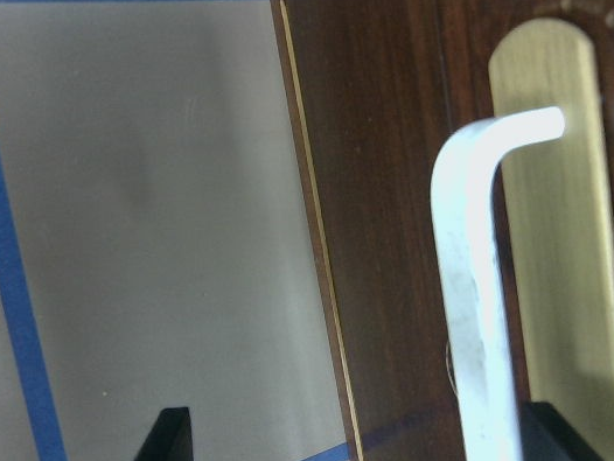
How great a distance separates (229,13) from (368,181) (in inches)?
4.26

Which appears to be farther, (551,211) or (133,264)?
(133,264)

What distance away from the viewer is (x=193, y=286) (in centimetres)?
25.2

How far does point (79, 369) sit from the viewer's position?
23.3 centimetres

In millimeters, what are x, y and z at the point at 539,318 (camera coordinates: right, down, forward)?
(62, 23, 144)

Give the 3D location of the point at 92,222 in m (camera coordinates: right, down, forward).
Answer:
(-0.092, -0.004, 0.232)

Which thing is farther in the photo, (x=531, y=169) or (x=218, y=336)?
(x=218, y=336)

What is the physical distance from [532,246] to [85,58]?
0.626ft

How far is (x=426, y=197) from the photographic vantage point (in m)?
0.186

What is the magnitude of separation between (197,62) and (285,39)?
1.69 inches

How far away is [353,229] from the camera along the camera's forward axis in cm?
23.7

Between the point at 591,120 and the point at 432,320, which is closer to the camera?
the point at 591,120

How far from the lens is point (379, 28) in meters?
0.190

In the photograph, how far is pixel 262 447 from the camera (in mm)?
272

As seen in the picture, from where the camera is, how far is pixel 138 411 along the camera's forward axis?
245 millimetres

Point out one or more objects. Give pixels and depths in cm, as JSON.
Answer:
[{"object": "whitish bent-bar handle", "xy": [473, 292], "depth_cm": 12.3}, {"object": "rounded brass-coloured plate", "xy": [564, 234], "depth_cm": 13.2}]

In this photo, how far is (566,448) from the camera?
0.120 metres
